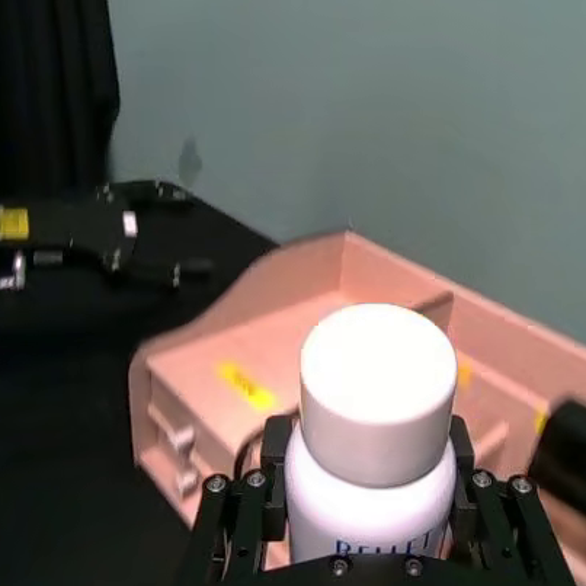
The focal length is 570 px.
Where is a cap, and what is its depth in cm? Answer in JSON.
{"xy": [378, 365], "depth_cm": 12.2}
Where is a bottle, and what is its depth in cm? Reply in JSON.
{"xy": [368, 470], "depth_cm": 11.8}
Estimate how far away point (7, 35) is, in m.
0.895
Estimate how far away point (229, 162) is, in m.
0.806
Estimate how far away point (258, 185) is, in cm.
77.1
